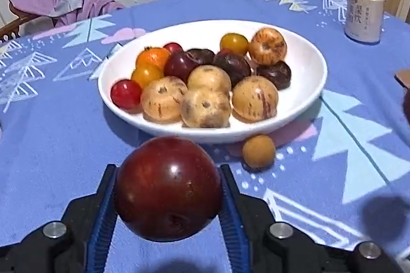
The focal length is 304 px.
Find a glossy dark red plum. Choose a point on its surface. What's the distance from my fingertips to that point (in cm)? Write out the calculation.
Where the fingertips would meet: pixel (166, 178), depth ≈ 13.1 cm
Glossy dark red plum: pixel (167, 188), depth ≈ 9.5 cm
Ahead = object depth − fingertip depth = 9.5 − 13.1 = -3.6 cm
Right of the fingertips ≈ 0.0 cm
Down from the fingertips ≈ -0.6 cm
Distance = √(ahead² + right² + down²) = √((-3.6)² + 0.0² + (-0.6)²) = 3.6 cm
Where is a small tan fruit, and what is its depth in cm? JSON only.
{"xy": [257, 151], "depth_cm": 23.0}
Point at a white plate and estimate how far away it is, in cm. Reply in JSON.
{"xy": [312, 74], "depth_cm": 30.8}
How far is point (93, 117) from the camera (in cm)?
33.8
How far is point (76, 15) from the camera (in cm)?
108.5
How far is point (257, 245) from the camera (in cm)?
7.4
